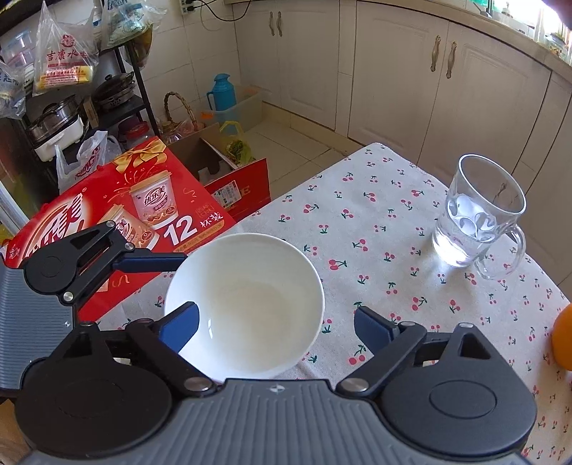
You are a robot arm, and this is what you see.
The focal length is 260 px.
distance from the plain white ceramic bowl near (247, 304) to point (347, 79)?
A: 1.129 meters B: 0.529 meters
A: 1.129 meters
Along the viewing direction, how far away is the plain white ceramic bowl near (247, 304)?
A: 0.107 meters B: 0.396 meters C: 0.761 meters D: 0.206 meters
D: 0.206 meters
Depth reading at point (175, 53)?
A: 2.680 meters B: 1.111 meters C: 1.726 meters D: 0.716 meters
B: 1.111 meters
